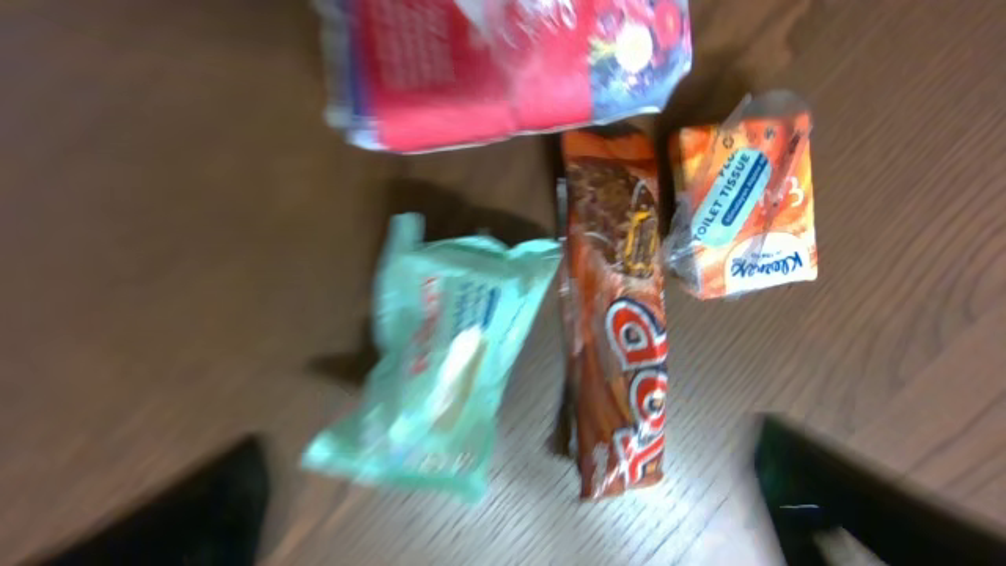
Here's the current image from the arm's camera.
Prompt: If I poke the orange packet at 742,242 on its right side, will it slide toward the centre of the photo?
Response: yes

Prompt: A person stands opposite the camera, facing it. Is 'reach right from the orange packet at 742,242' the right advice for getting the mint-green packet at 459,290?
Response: yes

